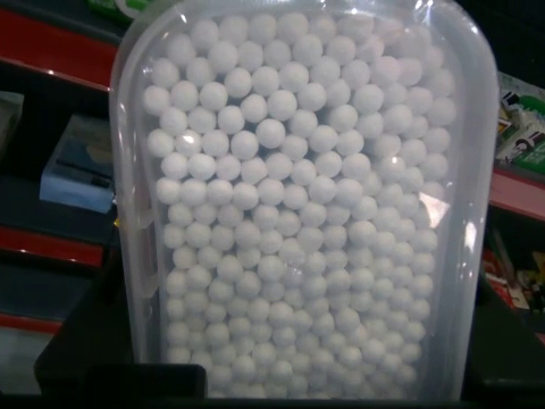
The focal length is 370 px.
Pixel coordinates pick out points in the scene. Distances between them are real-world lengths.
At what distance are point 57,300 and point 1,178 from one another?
1.321 ft

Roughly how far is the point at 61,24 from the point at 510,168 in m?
0.469

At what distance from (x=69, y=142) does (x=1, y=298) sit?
1.559 ft

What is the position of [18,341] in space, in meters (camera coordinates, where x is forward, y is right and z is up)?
(0.879, -0.630, -0.340)

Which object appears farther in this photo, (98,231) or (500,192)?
(98,231)

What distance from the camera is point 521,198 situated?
44.8cm

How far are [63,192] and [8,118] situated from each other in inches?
6.87

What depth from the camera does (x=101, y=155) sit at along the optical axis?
0.657 metres

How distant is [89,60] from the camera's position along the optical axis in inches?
11.88

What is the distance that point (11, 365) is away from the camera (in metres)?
0.857

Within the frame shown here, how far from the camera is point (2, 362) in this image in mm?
851

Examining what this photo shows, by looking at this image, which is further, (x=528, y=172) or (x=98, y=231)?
(x=98, y=231)

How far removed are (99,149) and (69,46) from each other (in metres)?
0.397

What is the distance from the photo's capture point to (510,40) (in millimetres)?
613

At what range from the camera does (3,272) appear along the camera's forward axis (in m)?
0.861

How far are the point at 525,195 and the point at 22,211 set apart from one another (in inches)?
28.43

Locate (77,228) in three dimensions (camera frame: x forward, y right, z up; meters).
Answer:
(0.617, -0.335, -0.042)

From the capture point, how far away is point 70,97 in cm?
71.0

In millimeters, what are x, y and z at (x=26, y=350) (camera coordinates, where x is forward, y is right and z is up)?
(878, -609, -362)

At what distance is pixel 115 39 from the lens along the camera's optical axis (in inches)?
11.79
